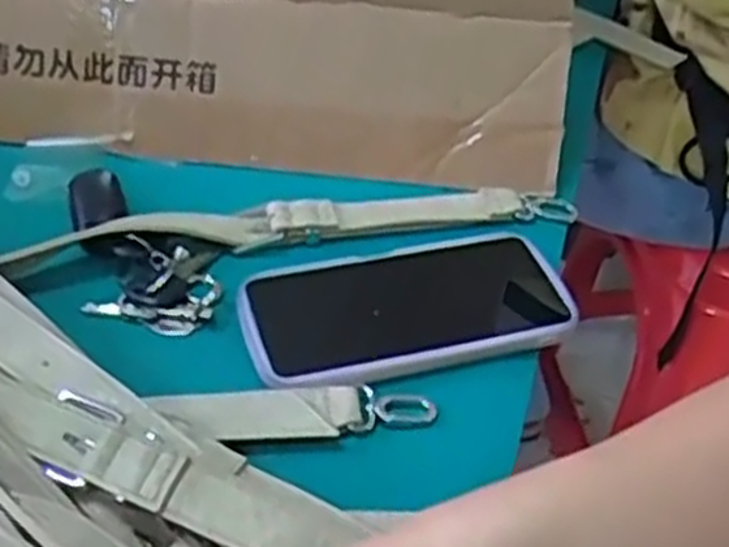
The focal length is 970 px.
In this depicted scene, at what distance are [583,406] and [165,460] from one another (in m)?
1.181

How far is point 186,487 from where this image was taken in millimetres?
367

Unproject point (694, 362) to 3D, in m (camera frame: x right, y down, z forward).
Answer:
(0.346, 0.093, 1.002)

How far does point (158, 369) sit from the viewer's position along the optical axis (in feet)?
1.633

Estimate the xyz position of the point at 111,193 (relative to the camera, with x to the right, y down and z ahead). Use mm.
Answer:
(-150, -47, 582)

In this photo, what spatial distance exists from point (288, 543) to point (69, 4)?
39.7cm

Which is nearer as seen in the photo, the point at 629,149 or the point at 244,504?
the point at 244,504

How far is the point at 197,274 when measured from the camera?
537 mm

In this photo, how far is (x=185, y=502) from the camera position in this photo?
365mm

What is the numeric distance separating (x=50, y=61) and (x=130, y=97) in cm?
5.4

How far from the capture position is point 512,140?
617mm

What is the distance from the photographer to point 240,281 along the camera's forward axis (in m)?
0.530

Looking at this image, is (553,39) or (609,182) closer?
(553,39)

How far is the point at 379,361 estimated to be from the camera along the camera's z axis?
47.6cm

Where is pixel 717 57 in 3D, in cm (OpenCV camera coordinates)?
(31.4, -19.2, 84.9)

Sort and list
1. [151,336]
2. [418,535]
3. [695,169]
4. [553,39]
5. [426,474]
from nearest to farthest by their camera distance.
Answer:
1. [418,535]
2. [426,474]
3. [151,336]
4. [553,39]
5. [695,169]

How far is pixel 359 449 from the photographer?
45.4 cm

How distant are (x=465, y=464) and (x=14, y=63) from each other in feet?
1.266

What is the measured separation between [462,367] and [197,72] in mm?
266

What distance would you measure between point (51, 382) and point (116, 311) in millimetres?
109

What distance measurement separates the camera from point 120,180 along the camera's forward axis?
606 millimetres

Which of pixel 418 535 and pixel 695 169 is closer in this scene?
pixel 418 535

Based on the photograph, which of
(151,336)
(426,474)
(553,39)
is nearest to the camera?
(426,474)
